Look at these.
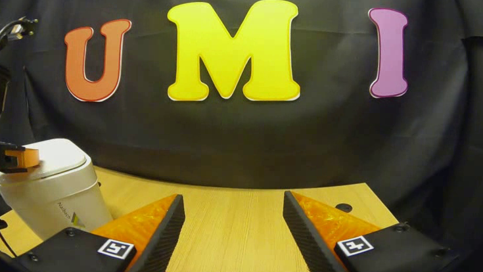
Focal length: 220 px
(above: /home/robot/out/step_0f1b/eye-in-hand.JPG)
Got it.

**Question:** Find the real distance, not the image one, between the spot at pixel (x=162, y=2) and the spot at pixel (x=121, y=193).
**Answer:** 71.4 cm

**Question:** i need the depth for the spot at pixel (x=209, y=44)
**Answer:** 51.0 cm

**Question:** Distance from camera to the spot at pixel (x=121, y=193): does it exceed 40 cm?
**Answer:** yes

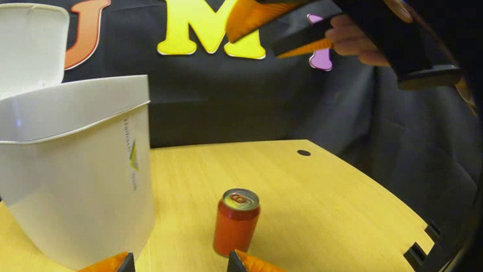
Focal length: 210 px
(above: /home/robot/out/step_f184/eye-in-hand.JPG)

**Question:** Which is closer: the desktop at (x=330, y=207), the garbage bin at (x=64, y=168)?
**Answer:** the garbage bin

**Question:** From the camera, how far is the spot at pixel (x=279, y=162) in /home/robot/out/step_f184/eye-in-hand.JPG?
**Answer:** 64.7 cm

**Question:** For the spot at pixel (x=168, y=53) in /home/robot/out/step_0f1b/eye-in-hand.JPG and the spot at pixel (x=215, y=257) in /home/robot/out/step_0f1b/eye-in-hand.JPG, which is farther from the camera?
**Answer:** the spot at pixel (x=168, y=53) in /home/robot/out/step_0f1b/eye-in-hand.JPG

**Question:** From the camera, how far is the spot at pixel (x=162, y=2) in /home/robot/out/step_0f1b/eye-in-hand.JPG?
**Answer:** 48.9 cm

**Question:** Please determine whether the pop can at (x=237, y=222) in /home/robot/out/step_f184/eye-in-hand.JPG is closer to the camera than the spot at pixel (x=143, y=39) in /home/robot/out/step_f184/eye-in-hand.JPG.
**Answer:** yes

